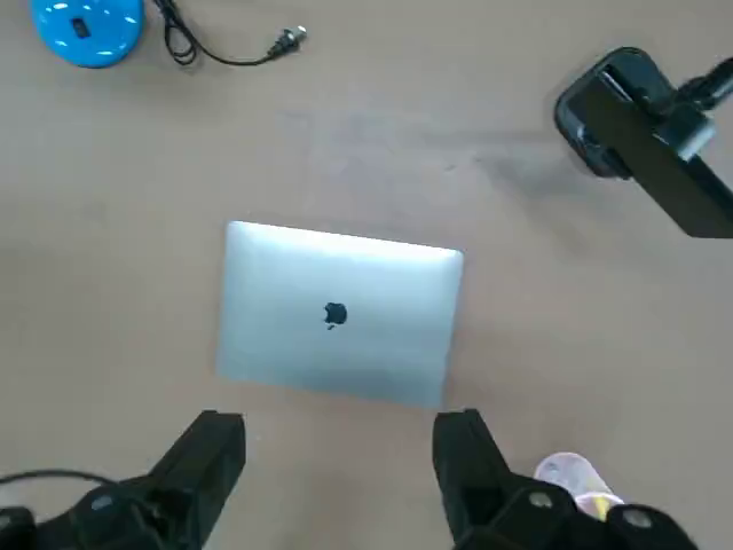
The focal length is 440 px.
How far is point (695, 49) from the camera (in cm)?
52.0
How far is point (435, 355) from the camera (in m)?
0.58
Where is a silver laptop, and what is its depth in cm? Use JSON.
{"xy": [337, 314], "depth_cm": 57.6}
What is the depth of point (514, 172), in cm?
55.1
